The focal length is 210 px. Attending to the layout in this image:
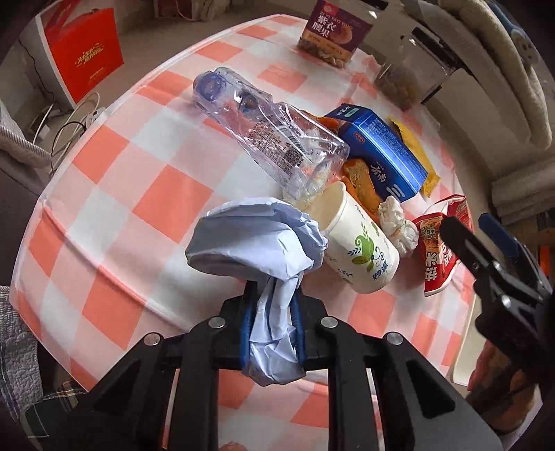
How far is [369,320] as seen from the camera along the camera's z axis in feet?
0.625

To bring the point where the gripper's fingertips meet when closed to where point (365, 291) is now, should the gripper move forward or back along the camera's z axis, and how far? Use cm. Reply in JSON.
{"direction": "forward", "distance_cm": 2.5}

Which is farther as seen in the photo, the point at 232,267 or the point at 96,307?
the point at 96,307

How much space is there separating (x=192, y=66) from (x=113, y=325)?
1.046ft

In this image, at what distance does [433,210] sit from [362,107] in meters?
0.149

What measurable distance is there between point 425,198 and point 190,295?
1.061 feet

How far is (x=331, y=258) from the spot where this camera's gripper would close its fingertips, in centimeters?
4.4

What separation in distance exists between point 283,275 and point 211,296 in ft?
0.323

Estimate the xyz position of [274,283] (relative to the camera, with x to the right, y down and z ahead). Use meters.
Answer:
(0.000, 0.024, 0.095)

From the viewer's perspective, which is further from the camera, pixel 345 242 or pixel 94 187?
pixel 94 187

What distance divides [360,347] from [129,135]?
0.258 m

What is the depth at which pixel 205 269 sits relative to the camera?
0.102 m

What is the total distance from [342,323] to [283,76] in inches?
11.88

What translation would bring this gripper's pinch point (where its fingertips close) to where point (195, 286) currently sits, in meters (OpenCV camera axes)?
(-0.063, 0.011, 0.029)

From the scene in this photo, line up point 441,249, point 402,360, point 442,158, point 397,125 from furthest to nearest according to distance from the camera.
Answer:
1. point 442,158
2. point 397,125
3. point 441,249
4. point 402,360

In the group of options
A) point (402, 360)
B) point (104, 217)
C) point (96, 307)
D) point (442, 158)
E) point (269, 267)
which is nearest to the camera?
point (402, 360)

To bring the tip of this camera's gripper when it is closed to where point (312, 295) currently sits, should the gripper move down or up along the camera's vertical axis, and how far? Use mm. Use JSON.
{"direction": "down", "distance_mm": 24}

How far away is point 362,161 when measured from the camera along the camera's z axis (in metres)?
0.211

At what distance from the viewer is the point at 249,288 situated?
0.101m

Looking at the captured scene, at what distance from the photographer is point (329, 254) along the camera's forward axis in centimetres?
13.8

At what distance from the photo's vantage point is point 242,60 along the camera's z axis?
0.236 m

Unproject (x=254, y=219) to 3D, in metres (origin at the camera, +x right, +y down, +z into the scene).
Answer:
(-0.008, -0.005, 0.096)

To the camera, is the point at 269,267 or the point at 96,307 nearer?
the point at 269,267

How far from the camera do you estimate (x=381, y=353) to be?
2.51 inches

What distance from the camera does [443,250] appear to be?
189mm

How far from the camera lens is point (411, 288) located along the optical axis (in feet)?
0.700

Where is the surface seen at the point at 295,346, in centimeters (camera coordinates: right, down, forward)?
(0.9, 4.9, 7.9)
